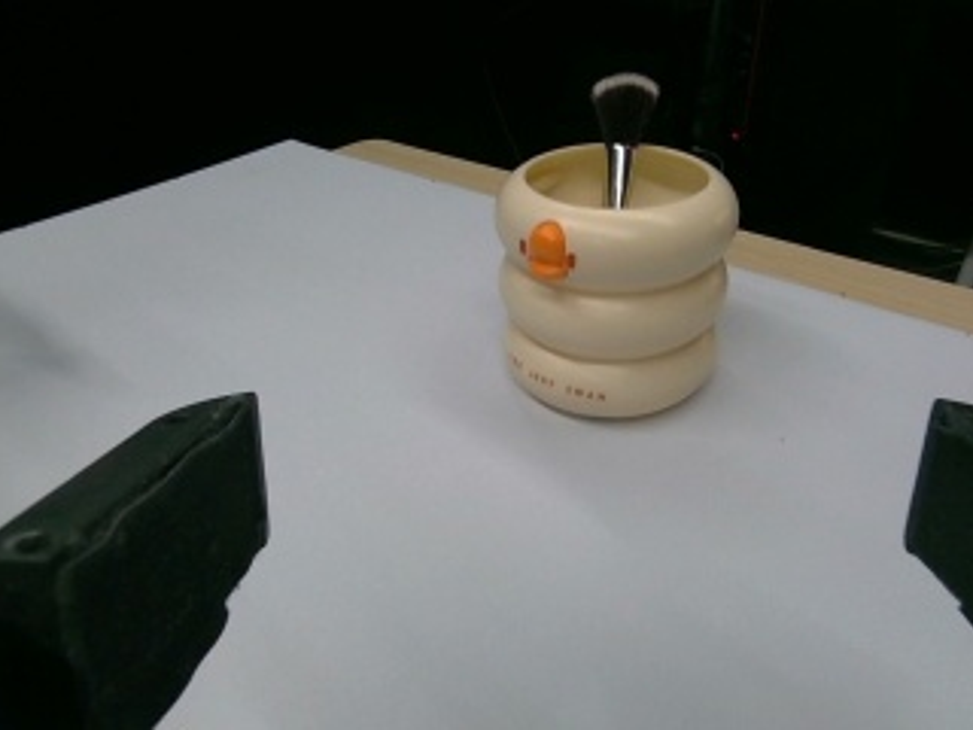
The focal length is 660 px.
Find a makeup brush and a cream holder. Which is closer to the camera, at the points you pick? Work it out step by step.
Makeup brush: pixel (624, 92), depth ≈ 29.3 cm
Cream holder: pixel (612, 275), depth ≈ 25.3 cm
Depths: 25.3 < 29.3
Answer: cream holder
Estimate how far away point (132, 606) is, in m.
0.06
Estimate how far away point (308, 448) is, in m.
0.29
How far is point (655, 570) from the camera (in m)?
0.23
